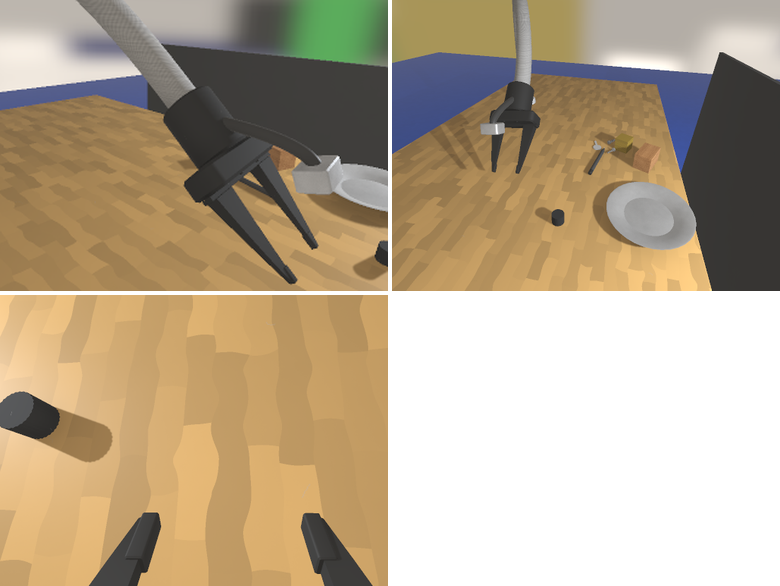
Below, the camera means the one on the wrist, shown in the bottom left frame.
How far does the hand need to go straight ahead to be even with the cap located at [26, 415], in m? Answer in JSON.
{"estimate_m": 0.078}
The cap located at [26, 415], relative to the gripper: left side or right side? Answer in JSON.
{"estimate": "left"}
